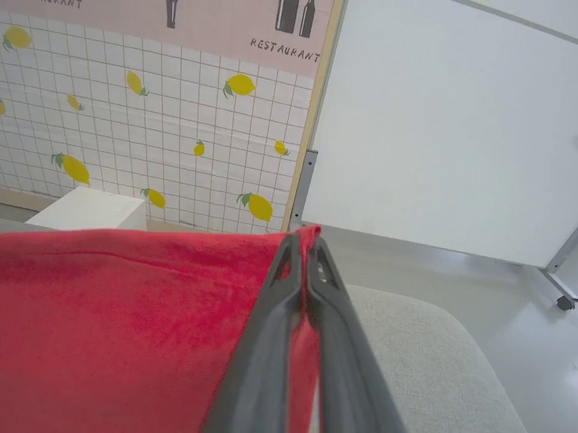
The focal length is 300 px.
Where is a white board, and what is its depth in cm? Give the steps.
Position in the image: (487, 124)
Opposite edges: (468, 252), (514, 22)
Span in pixels = sqrt((514 - 468)^2 + (252 - 22)^2) = 235 px
True span ≈ 83.2 cm
Distance from the camera = focal length * true span / span in pixels = 300 * 83.2 / 235 = 106.2 cm
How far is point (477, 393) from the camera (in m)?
0.38
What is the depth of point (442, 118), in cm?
97.8
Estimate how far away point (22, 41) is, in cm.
73.9
